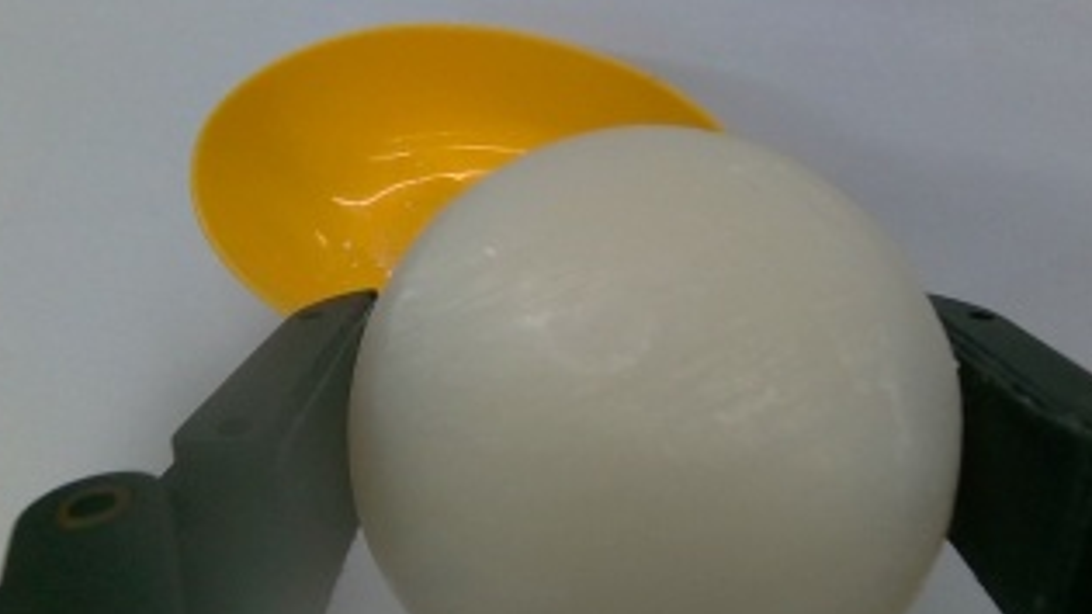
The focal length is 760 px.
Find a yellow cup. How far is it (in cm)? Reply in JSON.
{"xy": [365, 130], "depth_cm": 18.1}
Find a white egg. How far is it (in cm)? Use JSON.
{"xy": [656, 393], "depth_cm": 6.6}
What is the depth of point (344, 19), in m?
0.245
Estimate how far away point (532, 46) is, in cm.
16.5
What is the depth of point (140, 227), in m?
0.231
